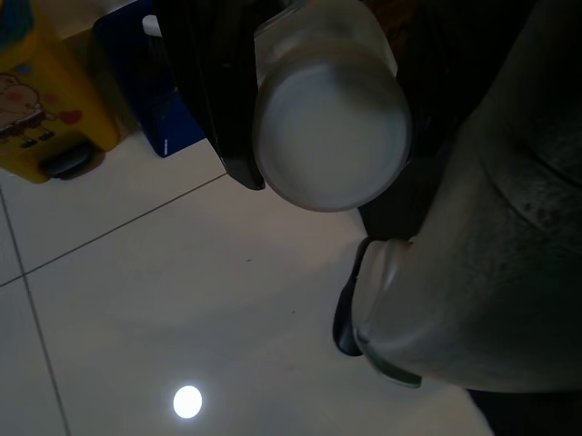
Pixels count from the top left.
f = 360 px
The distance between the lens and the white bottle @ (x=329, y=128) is 0.08 meters.
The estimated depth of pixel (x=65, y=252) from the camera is 0.62 meters.
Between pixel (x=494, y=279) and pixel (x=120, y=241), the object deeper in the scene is pixel (x=120, y=241).
